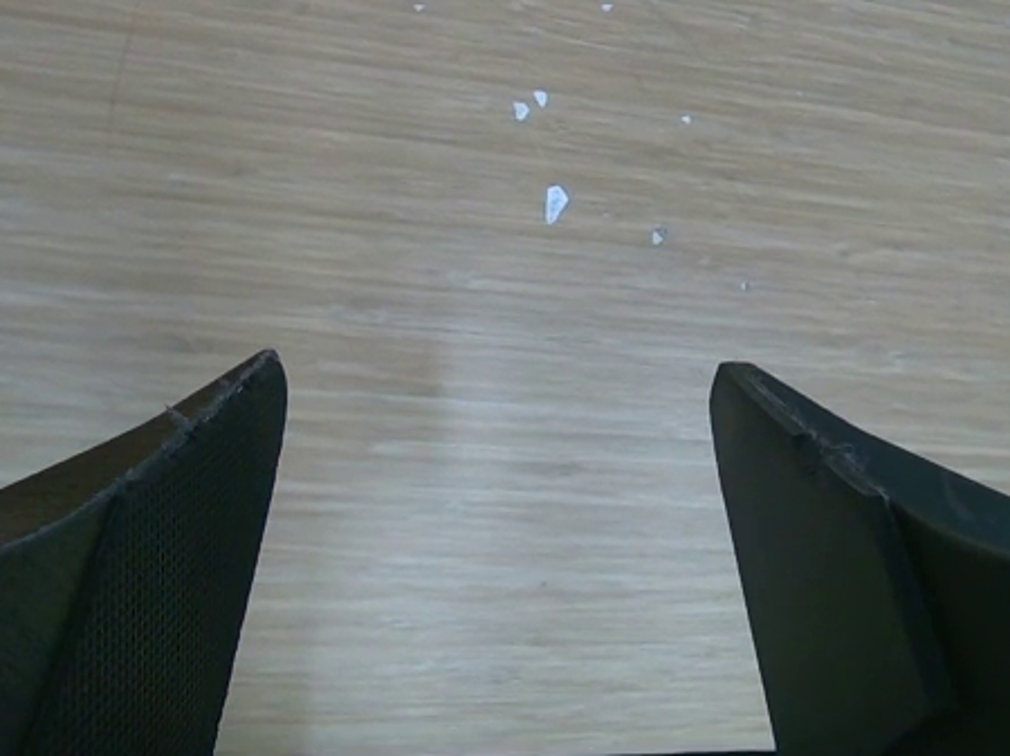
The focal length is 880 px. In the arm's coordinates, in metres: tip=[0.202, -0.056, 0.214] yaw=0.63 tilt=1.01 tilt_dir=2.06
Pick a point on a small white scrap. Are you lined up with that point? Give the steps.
Small white scrap: at (555, 203)
Spot straight below the gripper: (402, 374)
Offset right in the picture: about 0.063 m
Offset up in the picture: about 0.071 m
Picture right, in the arm's axes = (cos(yaw), sin(yaw)) = (cos(0.63), sin(0.63)) = (0.808, 0.589)
Picture up, in the arm's axes = (-sin(yaw), cos(yaw)) = (-0.589, 0.808)
Move = offset right * picture right + offset up * picture up = 0.063 * (0.808, 0.589) + 0.071 * (-0.589, 0.808) = (0.009, 0.094) m
Goal = tip + move = (0.202, -0.056) + (0.009, 0.094) = (0.211, 0.038) m
Distance to move = sqrt(0.009^2 + 0.094^2) = 0.094 m
Lined up (within 0.02 m)? 0.094 >= 0.02, so no
